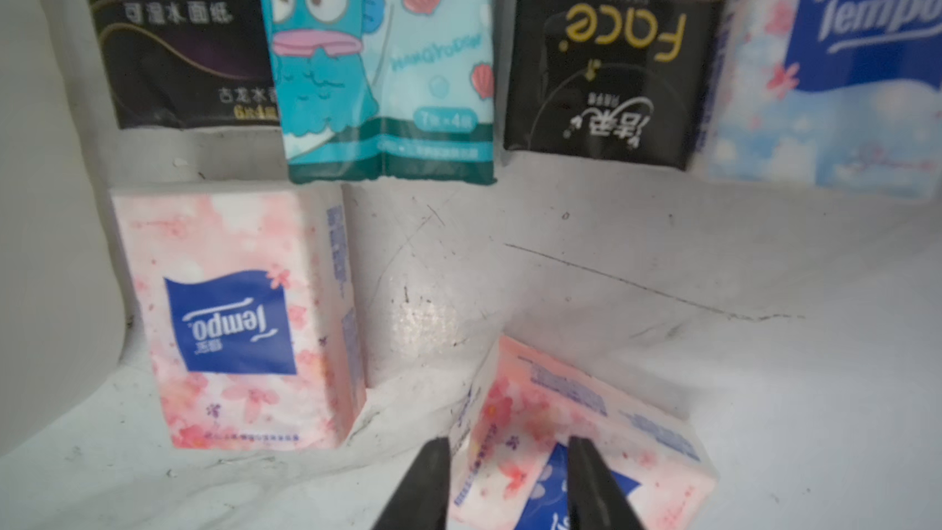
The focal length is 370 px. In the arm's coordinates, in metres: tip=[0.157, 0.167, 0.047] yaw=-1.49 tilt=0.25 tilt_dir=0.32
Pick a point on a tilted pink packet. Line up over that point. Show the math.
Tilted pink packet: pixel (624, 434)
Spot straight below the gripper: (513, 442)
Error right in the image ≈ 0.030 m
Error up in the image ≈ 0.004 m
Image right, in the arm's axes = (cos(yaw), sin(yaw)) = (cos(-1.49), sin(-1.49)) = (0.081, -0.997)
Image up, in the arm's axes = (-sin(yaw), cos(yaw)) = (0.997, 0.081)
Move = error right × image right + error up × image up = 0.030 × (0.081, -0.997) + 0.004 × (0.997, 0.081) = (0.006, -0.030) m
New position = tip + move = (0.157, 0.167) + (0.006, -0.030) = (0.163, 0.137) m
Length of the move = √(0.006² + (-0.030)²) = 0.031 m
Lined up before moving (within 0.02 m)? 0.031 ≥ 0.02, so no
